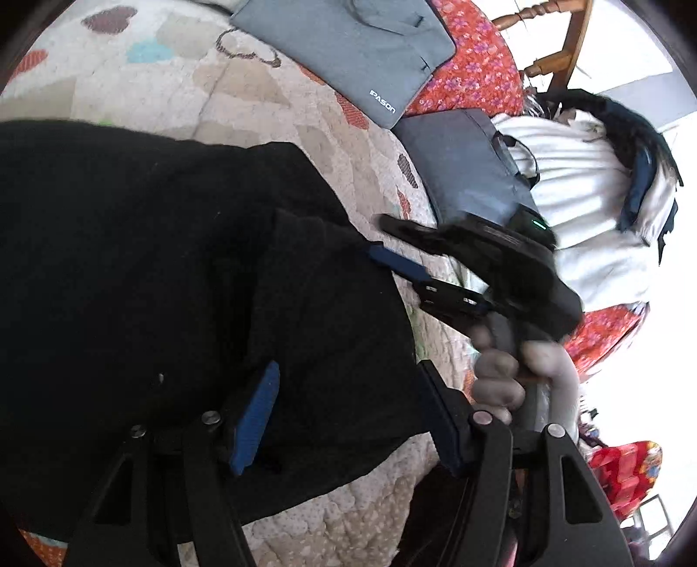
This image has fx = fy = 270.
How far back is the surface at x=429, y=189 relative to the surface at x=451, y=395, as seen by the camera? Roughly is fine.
437 millimeters.
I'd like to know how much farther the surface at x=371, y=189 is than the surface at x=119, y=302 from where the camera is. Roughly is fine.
251 millimeters.
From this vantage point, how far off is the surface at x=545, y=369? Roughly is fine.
134 millimeters.
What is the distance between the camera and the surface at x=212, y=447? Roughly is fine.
60 millimeters.
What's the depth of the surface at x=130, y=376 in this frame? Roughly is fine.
76 millimeters.
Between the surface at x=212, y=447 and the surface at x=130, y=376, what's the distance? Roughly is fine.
50 millimeters.
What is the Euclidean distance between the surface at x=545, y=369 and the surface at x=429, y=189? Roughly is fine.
477 millimeters.
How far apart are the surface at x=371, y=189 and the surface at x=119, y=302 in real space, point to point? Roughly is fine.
312 millimeters.
